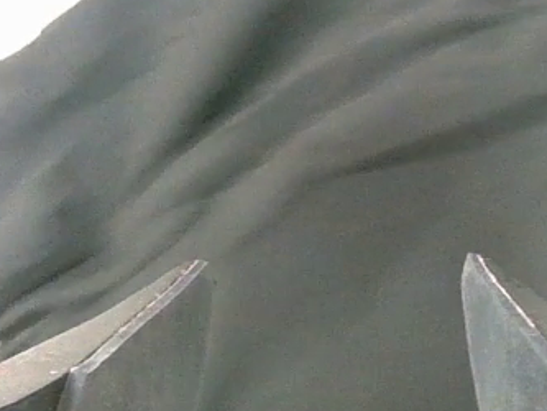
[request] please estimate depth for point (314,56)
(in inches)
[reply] around 10.0 inches
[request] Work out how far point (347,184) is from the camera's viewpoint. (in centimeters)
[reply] around 24.0 centimeters
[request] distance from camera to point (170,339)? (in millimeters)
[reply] around 118 millimeters
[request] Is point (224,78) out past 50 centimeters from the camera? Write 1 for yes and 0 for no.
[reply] 0
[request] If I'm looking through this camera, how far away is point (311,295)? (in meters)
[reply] around 0.246 meters
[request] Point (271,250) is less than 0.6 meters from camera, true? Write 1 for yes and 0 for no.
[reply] 1
